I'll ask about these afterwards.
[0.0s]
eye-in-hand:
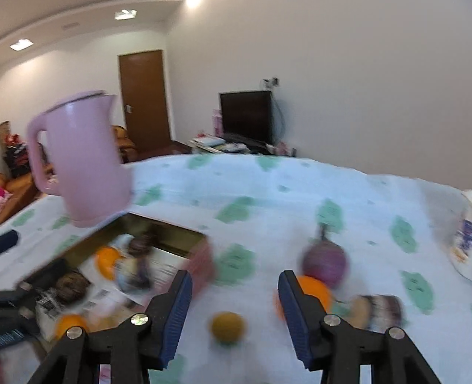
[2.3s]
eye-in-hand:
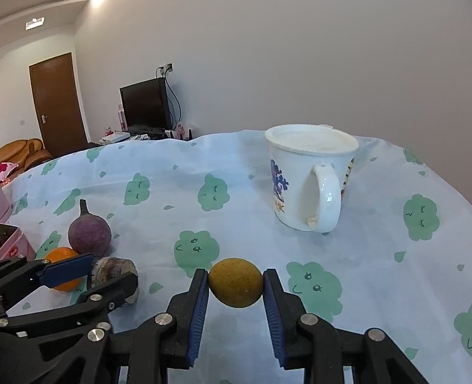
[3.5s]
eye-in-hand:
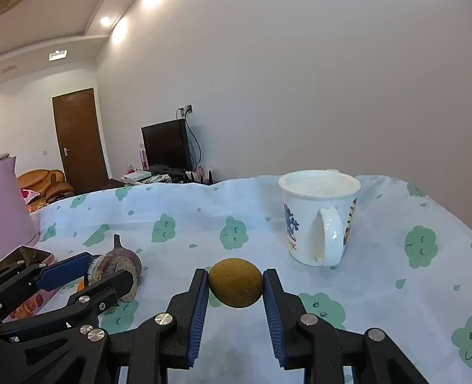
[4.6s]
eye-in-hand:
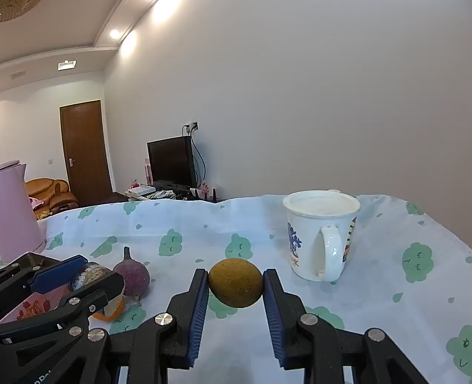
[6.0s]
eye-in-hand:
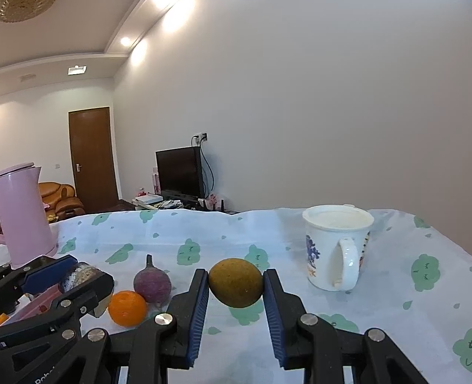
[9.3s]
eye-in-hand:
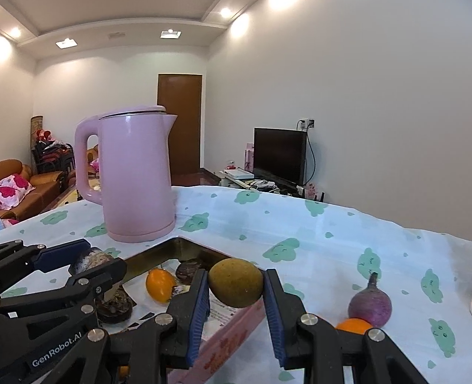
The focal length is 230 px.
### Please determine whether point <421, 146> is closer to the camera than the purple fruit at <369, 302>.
nope

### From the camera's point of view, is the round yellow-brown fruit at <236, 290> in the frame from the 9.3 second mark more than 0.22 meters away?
nope

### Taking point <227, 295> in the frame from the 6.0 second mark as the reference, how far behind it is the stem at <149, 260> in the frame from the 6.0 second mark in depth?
approximately 0.171 meters

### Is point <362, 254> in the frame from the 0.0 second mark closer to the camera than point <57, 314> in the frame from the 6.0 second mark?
nope

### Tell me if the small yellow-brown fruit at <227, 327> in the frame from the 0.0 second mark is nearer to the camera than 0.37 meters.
yep

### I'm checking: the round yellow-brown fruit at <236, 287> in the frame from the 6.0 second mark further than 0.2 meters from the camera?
nope

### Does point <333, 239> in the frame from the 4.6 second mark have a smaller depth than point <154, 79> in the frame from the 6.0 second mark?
yep

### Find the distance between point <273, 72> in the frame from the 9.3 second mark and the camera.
approximately 2.145 meters

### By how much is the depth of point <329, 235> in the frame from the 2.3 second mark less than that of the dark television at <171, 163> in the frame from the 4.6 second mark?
1.786 meters

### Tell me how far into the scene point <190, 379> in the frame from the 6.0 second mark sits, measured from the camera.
approximately 0.146 meters

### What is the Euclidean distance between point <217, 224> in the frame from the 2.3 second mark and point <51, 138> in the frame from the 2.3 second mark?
approximately 4.456 meters

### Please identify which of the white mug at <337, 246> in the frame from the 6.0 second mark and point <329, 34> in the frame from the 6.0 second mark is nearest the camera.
the white mug at <337, 246> in the frame from the 6.0 second mark

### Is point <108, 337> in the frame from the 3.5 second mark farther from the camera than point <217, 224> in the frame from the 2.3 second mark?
nope

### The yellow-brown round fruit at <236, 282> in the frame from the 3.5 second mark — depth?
approximately 0.105 meters

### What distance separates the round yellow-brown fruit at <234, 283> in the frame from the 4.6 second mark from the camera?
approximately 0.105 meters

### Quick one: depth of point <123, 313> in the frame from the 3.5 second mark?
approximately 0.198 meters

